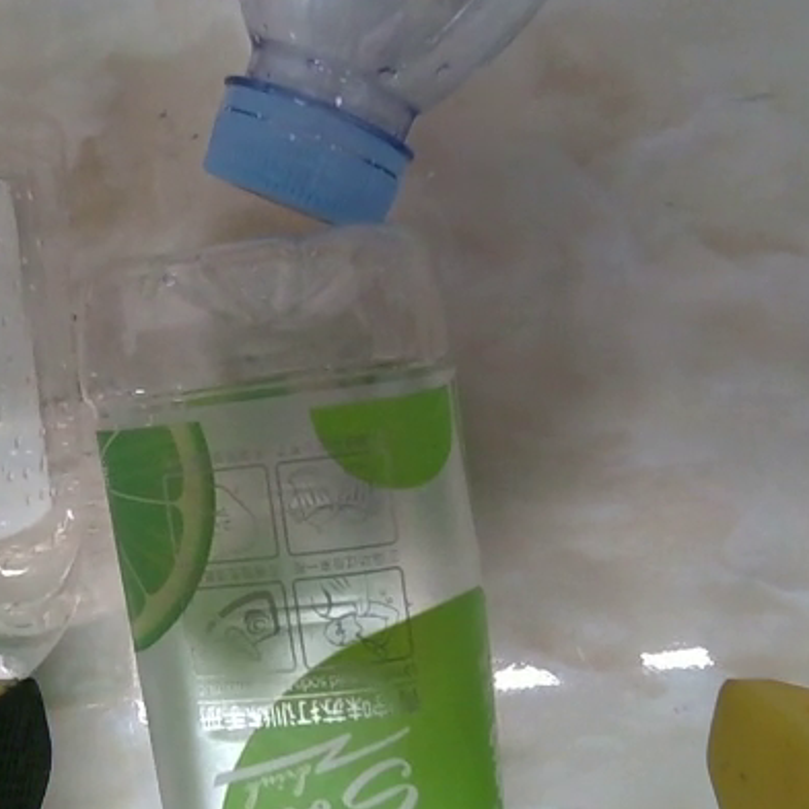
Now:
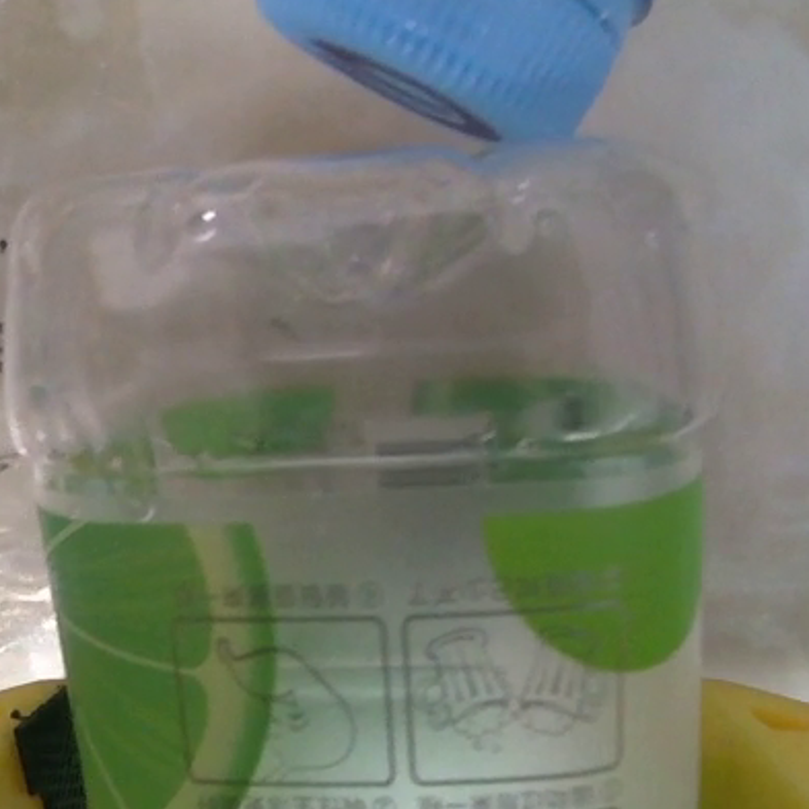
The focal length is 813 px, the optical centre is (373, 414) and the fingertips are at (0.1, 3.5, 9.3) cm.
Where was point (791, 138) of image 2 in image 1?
[568, 210]
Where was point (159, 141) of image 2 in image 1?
[169, 238]
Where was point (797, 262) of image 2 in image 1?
[582, 288]
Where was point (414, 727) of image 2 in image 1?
[286, 523]
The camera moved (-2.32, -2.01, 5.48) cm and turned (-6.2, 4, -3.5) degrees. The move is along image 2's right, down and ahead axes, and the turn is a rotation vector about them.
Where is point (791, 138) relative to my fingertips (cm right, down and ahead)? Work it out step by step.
Match in image 1: (568, 210)
Lens distortion: small
Corrected for the turn = (568, 210) rotated by (6.2, -4, 3.5) degrees = (529, 128)
Disparity in x = 529 - 791 = -262 px
Pixels from centre = 529 - 373 = 156 px
Depth = (focal length × move right - pixels from centre × move ahead) / disparity = (813 × (-2.32) - 156 × 5.48) / (-262) = (-1886.16 - 854.88) / (-262) = -2741.04 / (-262) = 10.5 cm
Right of the camera = (x - centre x) × depth / focal length = (791 - 373) × 10.5 / 813 = 5.4 cm
Down from the camera = (y - centre y) × depth / focal length = (138 - 414) × 10.5 / 813 = -3.6 cm
Offset = (right, down, depth) - fingertips = (5.4, -3.6, 10.5) - (0.1, 3.5, 9.3) = (5.3, -7.1, 1.2) cm
Would the fingertips close on that exact spot? no
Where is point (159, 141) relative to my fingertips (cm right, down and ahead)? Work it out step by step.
Match in image 1: (169, 238)
Lens distortion: small
Corrected for the turn = (169, 238) rotated by (6.2, -4, 3.5) degrees = (115, 124)
Disparity in x = 115 - 159 = -44 px
Pixels from centre = 115 - 373 = -258 px
Depth = (focal length × move right - pixels from centre × move ahead) / disparity = (813 × (-2.32) - (-258) × 5.48) / (-44) = (-1886.16 - (-1413.84)) / (-44) = -472.32 / (-44) = 10.7 cm
Right of the camera = (x - centre x) × depth / focal length = (159 - 373) × 10.7 / 813 = -2.8 cm
Down from the camera = (y - centre y) × depth / focal length = (141 - 414) × 10.7 / 813 = -3.6 cm
Offset = (right, down, depth) - fingertips = (-2.8, -3.6, 10.7) - (0.1, 3.5, 9.3) = (-2.9, -7.1, 1.4) cm
Would the fingertips close on that exact spot? no
